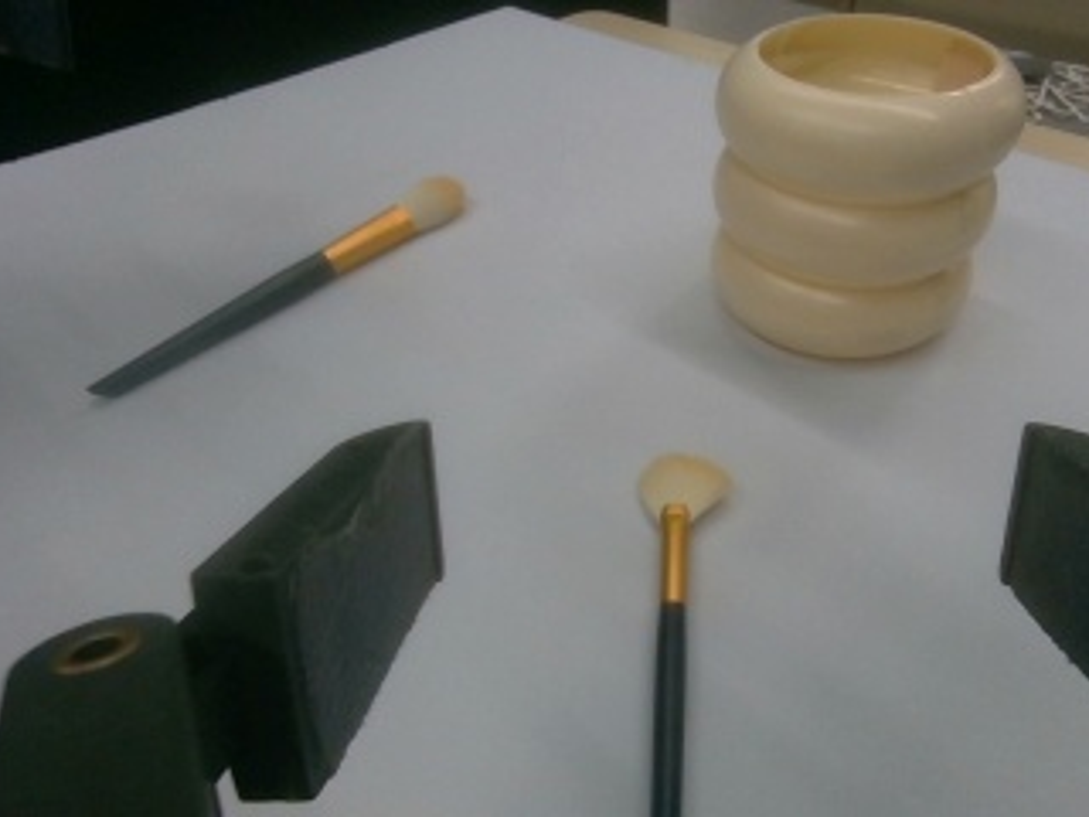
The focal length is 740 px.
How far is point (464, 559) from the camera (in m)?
0.22
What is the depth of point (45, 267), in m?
0.34
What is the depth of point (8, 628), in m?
0.21
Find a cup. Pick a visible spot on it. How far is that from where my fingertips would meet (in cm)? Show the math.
Where the fingertips would meet: at (711, 451), depth ~ 11.2 cm
Cup: at (866, 178), depth ~ 22.9 cm
Forward = object depth - fingertip depth = 22.9 - 11.2 = 11.7 cm
Right of the fingertips ~ 5.7 cm
Down from the fingertips ~ -7.8 cm
Total distance = sqrt(forward**2 + right**2 + down**2) = sqrt(11.7**2 + 5.7**2 + (-7.8)**2) = 15.2 cm
